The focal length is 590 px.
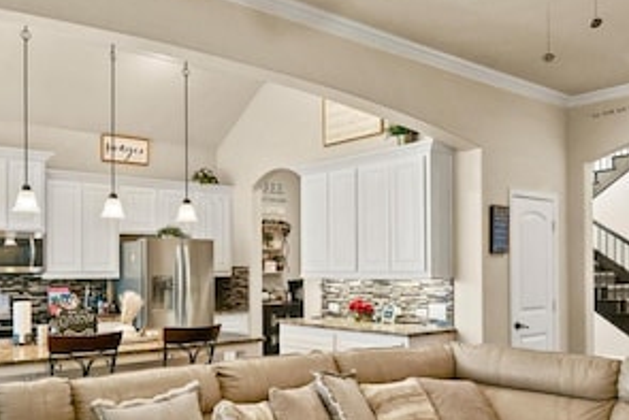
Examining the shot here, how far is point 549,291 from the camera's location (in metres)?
5.96

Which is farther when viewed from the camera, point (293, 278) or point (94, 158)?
point (293, 278)

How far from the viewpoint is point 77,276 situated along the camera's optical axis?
621 centimetres

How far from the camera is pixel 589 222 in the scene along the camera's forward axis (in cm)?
631

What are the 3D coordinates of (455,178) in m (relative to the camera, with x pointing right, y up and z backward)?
(1.20, 0.26, -5.68)

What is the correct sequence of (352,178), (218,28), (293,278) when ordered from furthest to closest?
(293,278), (352,178), (218,28)

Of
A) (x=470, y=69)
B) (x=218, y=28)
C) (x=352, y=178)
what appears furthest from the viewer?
(x=352, y=178)

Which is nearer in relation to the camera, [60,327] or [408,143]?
[60,327]

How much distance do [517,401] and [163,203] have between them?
480 cm

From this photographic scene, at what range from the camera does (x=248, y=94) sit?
7.42 meters

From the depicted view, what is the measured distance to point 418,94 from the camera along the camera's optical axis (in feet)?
15.8

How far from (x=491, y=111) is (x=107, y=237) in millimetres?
4145

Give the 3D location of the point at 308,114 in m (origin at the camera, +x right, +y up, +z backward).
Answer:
(-0.13, 1.06, -6.87)

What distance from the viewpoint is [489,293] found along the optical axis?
5.43 m

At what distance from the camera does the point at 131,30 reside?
3031 mm

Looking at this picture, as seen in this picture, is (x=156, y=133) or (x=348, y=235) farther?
(x=156, y=133)

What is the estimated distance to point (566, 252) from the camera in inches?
245

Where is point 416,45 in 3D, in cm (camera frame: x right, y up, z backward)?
(70, 119, -471)

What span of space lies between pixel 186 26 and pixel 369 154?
120 inches

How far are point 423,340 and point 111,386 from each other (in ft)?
11.1

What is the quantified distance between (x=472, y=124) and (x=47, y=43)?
13.1 feet

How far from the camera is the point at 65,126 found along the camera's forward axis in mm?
6554

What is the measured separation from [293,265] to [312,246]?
9.64ft
